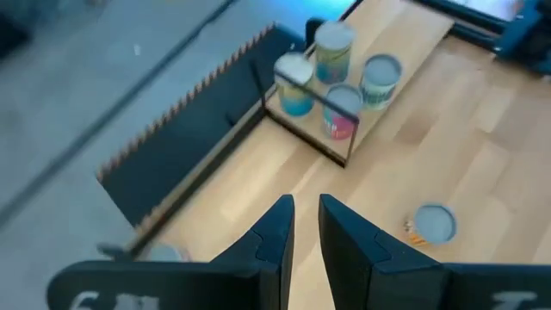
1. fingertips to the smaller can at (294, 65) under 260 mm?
no
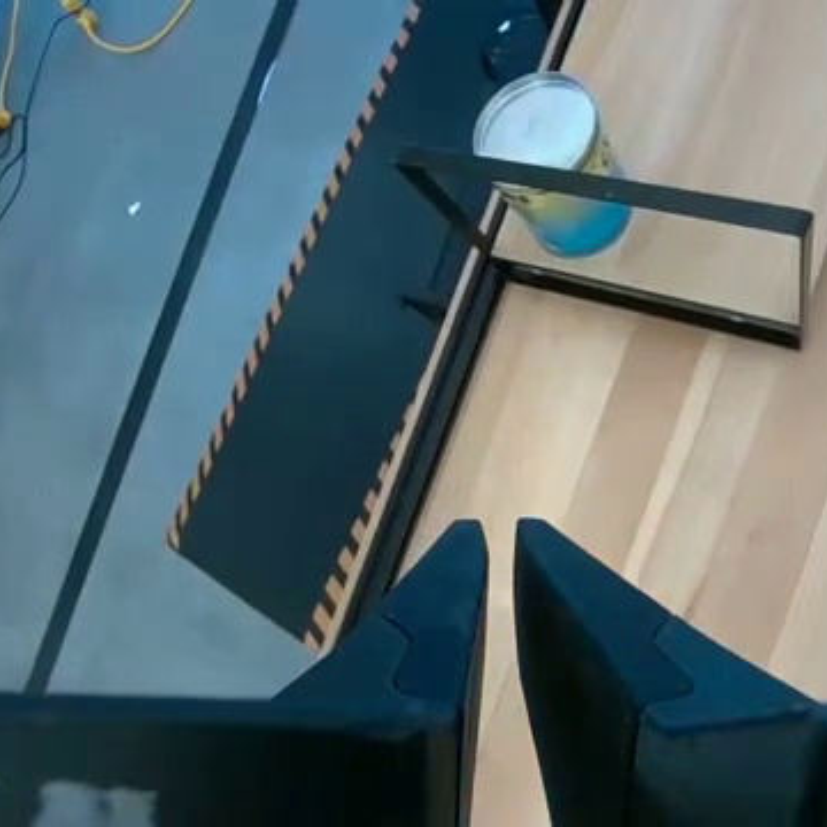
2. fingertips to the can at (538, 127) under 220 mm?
no
